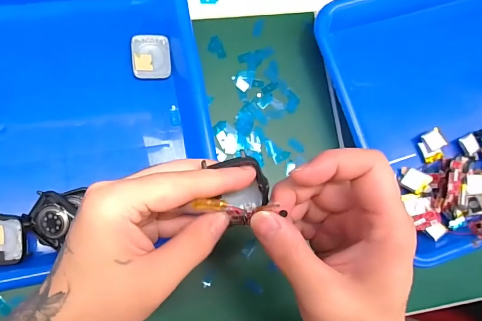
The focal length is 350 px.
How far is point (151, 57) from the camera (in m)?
0.301
